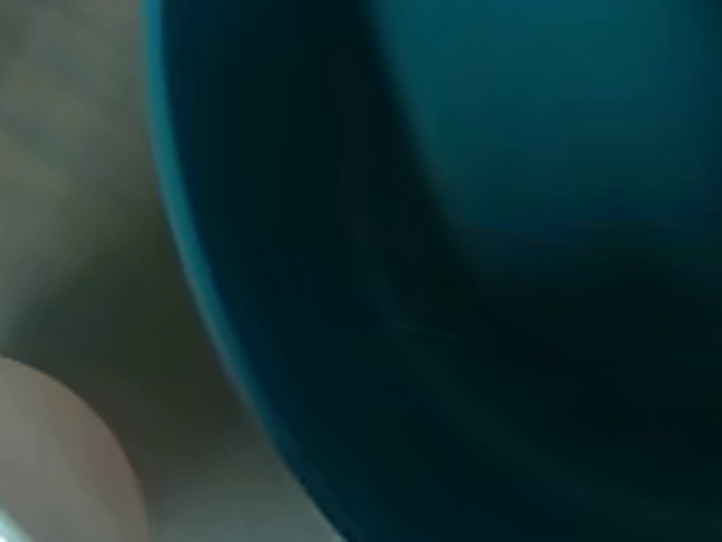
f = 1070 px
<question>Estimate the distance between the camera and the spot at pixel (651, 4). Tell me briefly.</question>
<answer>The spot at pixel (651, 4) sits about 18.4 cm away.</answer>
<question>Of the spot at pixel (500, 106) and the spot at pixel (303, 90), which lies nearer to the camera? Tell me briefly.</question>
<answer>Going with the spot at pixel (303, 90).</answer>
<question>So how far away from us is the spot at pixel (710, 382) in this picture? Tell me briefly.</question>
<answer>The depth is 17.8 cm.</answer>
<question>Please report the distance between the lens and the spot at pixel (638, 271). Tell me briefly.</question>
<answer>It's roughly 18.1 cm from the lens.</answer>
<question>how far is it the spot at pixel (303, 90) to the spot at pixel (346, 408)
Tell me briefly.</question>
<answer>It comes to 4.7 cm.</answer>
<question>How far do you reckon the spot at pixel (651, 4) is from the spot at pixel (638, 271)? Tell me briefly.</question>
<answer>Close to 4.1 cm.</answer>
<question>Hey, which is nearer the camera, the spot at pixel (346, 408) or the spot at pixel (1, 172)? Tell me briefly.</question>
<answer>Going with the spot at pixel (346, 408).</answer>
